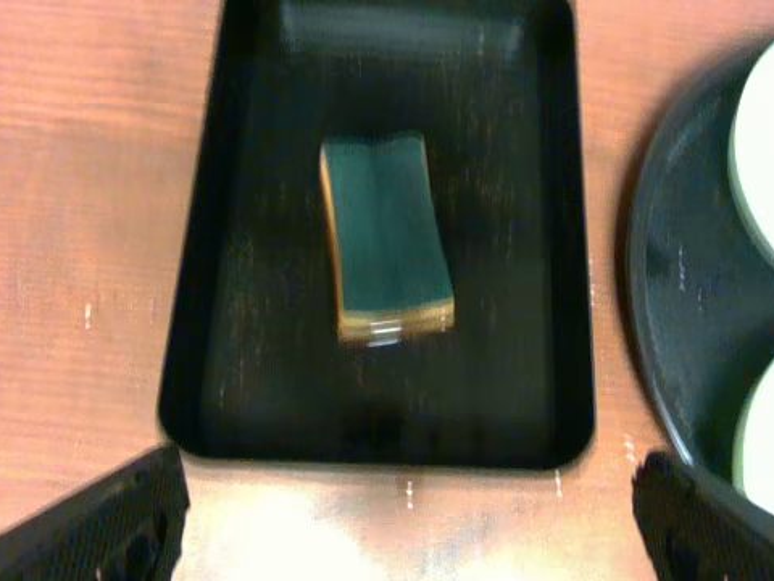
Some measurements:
Q1. Which side of the tray at <684, 276> would you tap to send it toward the middle of the picture, right or left?
A1. Right

Q2. Starting from the centre of the picture, which direction leads away from the tray at <684, 276>, left or right?
A2. Left

